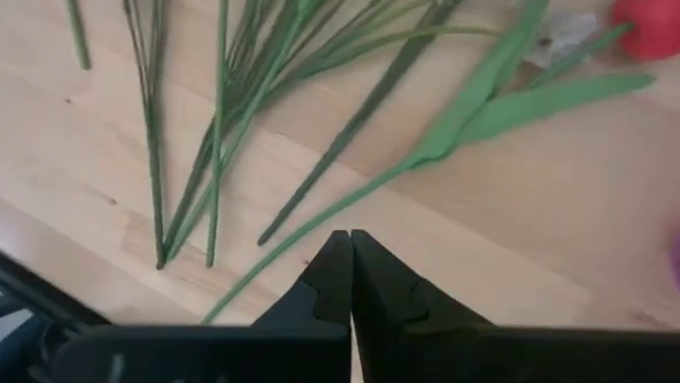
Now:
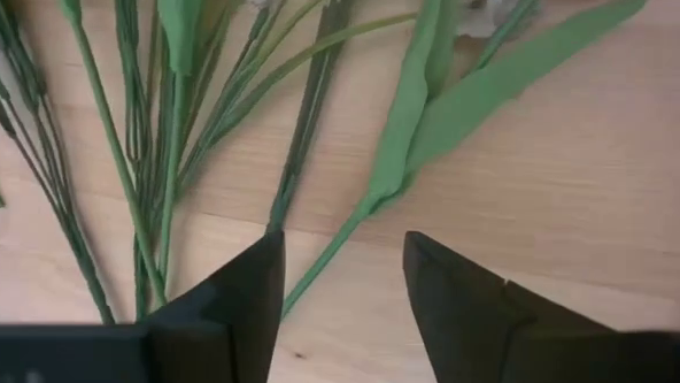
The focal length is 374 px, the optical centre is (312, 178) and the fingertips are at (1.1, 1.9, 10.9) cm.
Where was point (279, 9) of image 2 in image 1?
out of view
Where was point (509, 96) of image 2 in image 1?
[542, 115]
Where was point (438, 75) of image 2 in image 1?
[499, 83]
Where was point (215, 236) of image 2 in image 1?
[274, 150]
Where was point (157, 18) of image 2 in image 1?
out of view
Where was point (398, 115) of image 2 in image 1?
[459, 102]
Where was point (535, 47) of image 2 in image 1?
[573, 87]
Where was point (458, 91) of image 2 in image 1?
[513, 99]
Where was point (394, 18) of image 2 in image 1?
[482, 31]
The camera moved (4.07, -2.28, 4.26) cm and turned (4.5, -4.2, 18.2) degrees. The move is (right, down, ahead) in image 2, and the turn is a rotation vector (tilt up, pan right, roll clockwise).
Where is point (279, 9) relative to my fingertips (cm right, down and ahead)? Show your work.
In image 1: out of view, so can't triangulate
Depth by eye: about 14.5 cm
Right of the camera = (x - centre x) * depth / focal length = (279 - 312) * 14.5 / 374 = -1.3 cm
Down from the camera = (y - centre y) * depth / focal length = (9 - 178) * 14.5 / 374 = -6.6 cm
From the fingertips = (right, down, depth) - fingertips = (-1.3, -6.6, 14.5) - (1.1, 1.9, 10.9) = (-2.4, -8.5, 3.6) cm
Would closing now pinch that exact spot? no
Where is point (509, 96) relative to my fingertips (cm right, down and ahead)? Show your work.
In image 1: (542, 115)
Lens distortion: small
Corrected for the turn = (542, 115) rotated by (-4.5, 4.2, -18.2) degrees = (548, 67)
Disparity in x = 548 - 509 = 39 px
Pixels from centre = 548 - 312 = 236 px
Depth = (focal length * move right - pixels from centre * move ahead) / disparity = (374 * 4.07 - 236 * 4.26) / 39 = (1522.18 - 1005.36) / 39 = 516.82 / 39 = 13.3 cm
Right of the camera = (x - centre x) * depth / focal length = (509 - 312) * 13.3 / 374 = 7.0 cm
Down from the camera = (y - centre y) * depth / focal length = (96 - 178) * 13.3 / 374 = -2.9 cm
From the fingertips = (right, down, depth) - fingertips = (7.0, -2.9, 13.3) - (1.1, 1.9, 10.9) = (5.9, -4.8, 2.4) cm
Would closing now pinch that exact spot? no
